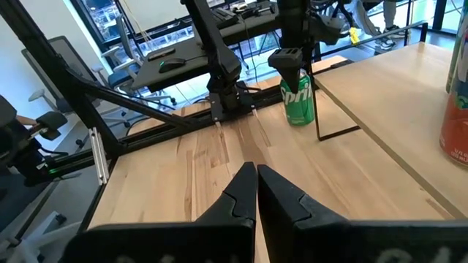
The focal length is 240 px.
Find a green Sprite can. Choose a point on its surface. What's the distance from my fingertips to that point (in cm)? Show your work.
Where the fingertips would meet: pixel (261, 171), depth ≈ 10.9 cm
Green Sprite can: pixel (297, 101), depth ≈ 50.8 cm
Forward = object depth − fingertip depth = 50.8 − 10.9 = 39.9 cm
Right of the fingertips ≈ 11.7 cm
Down from the fingertips ≈ -8.2 cm
Straight-line distance = √(forward² + right² + down²) = √(39.9² + 11.7² + (-8.2)²) = 42.4 cm
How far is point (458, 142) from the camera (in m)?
0.193
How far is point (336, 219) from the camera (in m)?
0.058
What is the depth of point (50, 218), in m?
1.729
